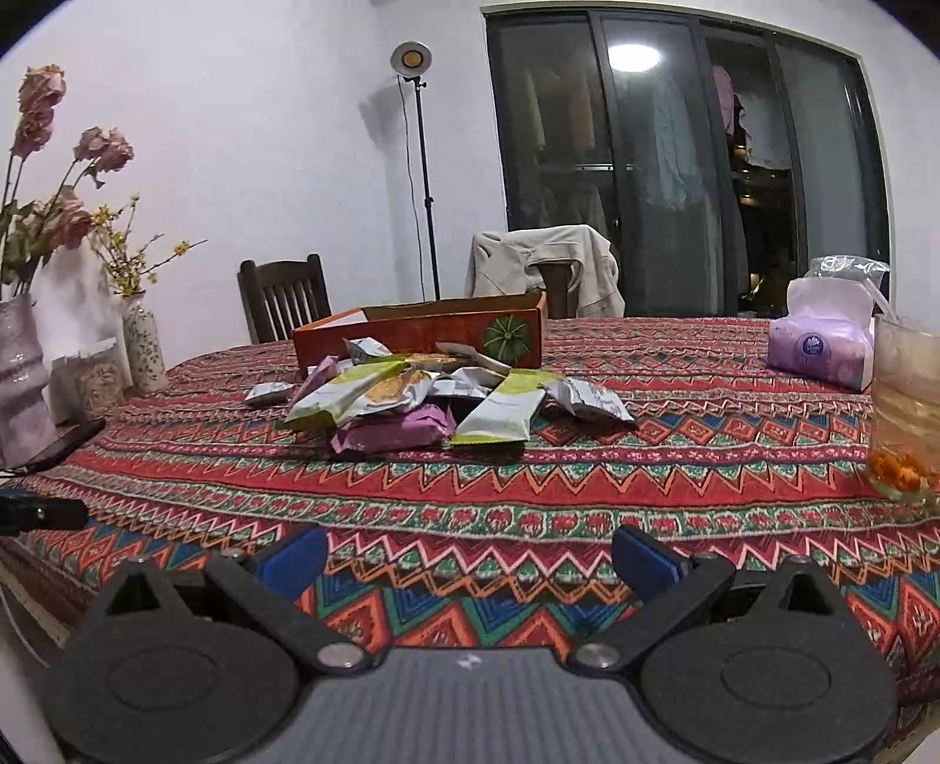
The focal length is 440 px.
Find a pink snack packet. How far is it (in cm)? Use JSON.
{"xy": [426, 425], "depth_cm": 31.1}
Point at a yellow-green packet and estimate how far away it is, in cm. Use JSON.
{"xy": [504, 417], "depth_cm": 30.9}
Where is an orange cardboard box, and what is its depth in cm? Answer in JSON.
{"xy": [504, 327], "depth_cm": 49.0}
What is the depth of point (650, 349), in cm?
53.1
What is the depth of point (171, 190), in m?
0.75
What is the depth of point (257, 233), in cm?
109.2
